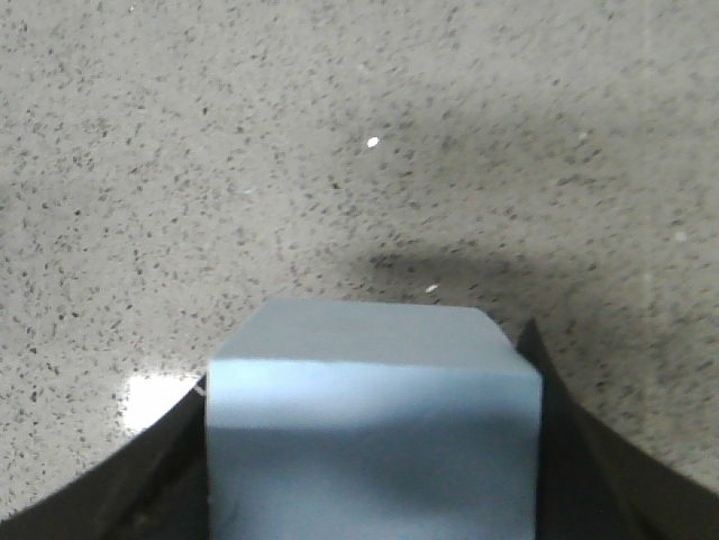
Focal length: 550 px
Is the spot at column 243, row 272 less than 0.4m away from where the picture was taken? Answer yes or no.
Yes
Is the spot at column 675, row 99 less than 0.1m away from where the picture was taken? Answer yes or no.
No
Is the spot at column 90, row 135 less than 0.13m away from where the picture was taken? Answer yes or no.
No
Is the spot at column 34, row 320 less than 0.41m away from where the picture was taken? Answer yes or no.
Yes
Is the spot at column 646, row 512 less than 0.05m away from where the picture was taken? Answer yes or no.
No
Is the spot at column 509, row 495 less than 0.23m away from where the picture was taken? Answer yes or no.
Yes
